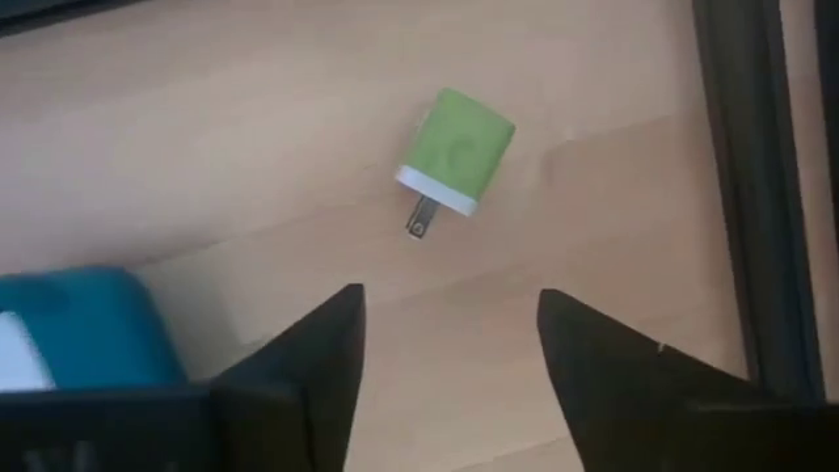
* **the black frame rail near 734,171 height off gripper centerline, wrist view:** 0.017 meters up
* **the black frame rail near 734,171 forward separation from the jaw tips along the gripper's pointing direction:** 0.091 meters
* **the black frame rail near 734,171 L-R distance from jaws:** 0.131 meters right
